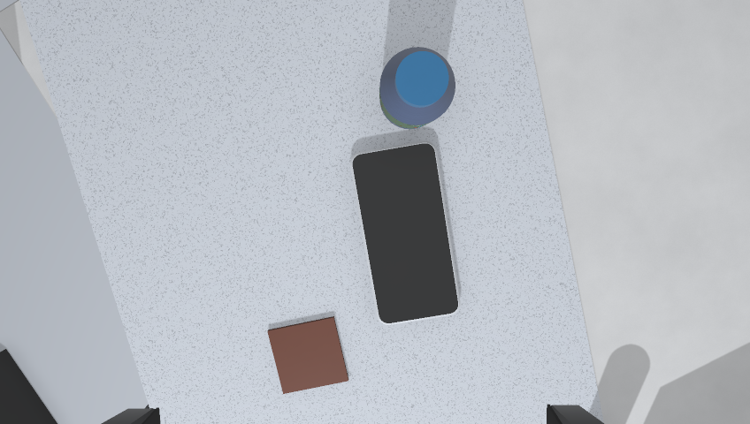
How far forward must the end effector still travel before its fingertips draw even with the phone? Round it.
Answer:
0.27 metres.
how much do i slide the jaws over and up or down so they're lined up on the bottle
Round it.
Answer:
Right: 0.02 metres and up: 0.10 metres.
Where along the depth axis is the tile, counting from the camera? Round it.
Answer:
0.40 metres.
how far to strafe and how far to raise or lower to aim at the phone
Round it.
Answer:
Right: 0.02 metres and up: 0.00 metres.
Does the tile appear on the right-hand side relative to the gripper? Answer yes or no.
Answer:
No.
